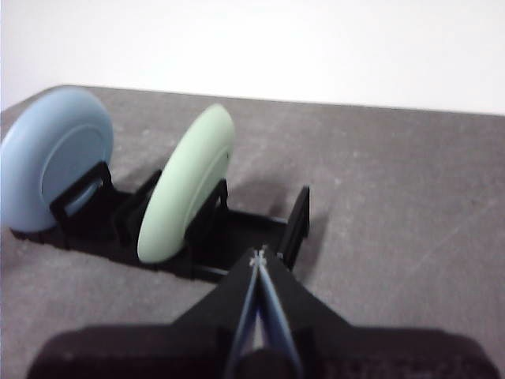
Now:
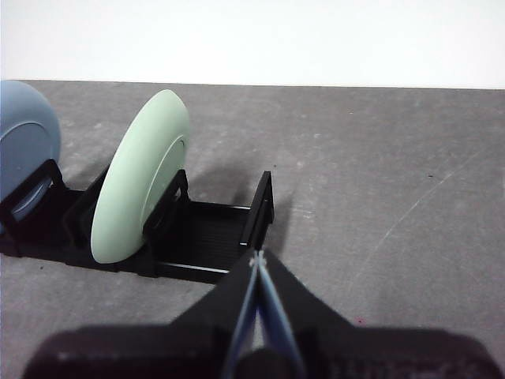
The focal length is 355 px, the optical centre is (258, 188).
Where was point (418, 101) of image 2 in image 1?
[463, 125]
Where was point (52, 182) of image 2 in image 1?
[102, 182]
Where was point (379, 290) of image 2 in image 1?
[413, 314]
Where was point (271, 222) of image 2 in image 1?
[306, 236]
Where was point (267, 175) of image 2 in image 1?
[306, 190]
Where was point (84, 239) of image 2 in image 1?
[128, 238]
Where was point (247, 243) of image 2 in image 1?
[283, 254]
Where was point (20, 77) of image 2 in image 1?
[77, 83]
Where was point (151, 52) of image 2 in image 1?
[199, 65]
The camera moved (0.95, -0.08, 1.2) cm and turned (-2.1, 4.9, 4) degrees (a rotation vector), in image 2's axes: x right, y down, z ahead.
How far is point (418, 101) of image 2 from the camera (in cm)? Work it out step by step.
In image 1: (463, 125)
Lens distortion: small
Corrected for the turn = (463, 125) rotated by (2.1, -4.9, -4) degrees = (421, 102)
Shift in x = 421 − 418 = 3 px, too small to triangulate
Depth ≈ 67.3 cm
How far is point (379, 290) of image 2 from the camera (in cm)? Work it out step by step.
In image 1: (413, 314)
Lens distortion: small
Corrected for the turn = (413, 314) rotated by (2.1, -4.9, -4) degrees = (384, 286)
Shift in x = 384 − 379 = 5 px, too small to triangulate
Depth ≈ 37.6 cm
